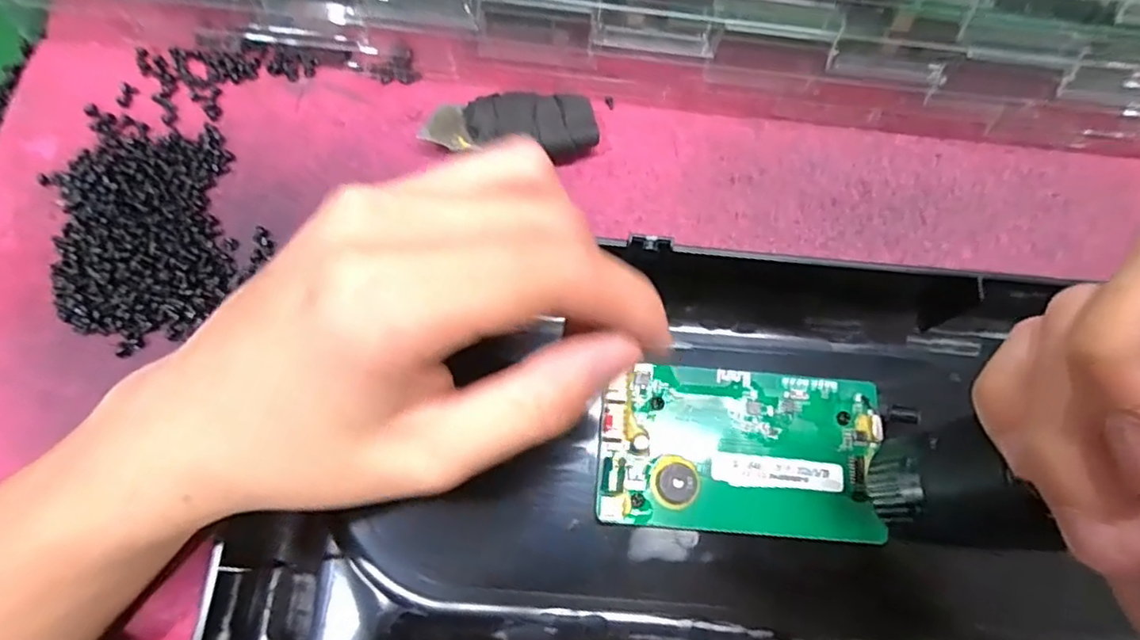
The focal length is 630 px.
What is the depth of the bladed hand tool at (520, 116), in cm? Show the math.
Edge pixels: (420, 128), (599, 138)
Real size across the line of sight ≈ 7.7 cm
Size in the image = √((599 − 420)² + (138 − 128)²) = 179 px
Depth = focal length × real size / size in the image = 630 × 7.7 / 179 = 27.1 cm
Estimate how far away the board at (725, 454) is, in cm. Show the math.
Edge pixels: (599, 426), (879, 447)
Real size across the line of sight ≈ 10.5 cm
Size in the image = √((879 − 599)² + (447 − 426)²) = 281 px
Depth = focal length × real size / size in the image = 630 × 10.5 / 281 = 23.5 cm
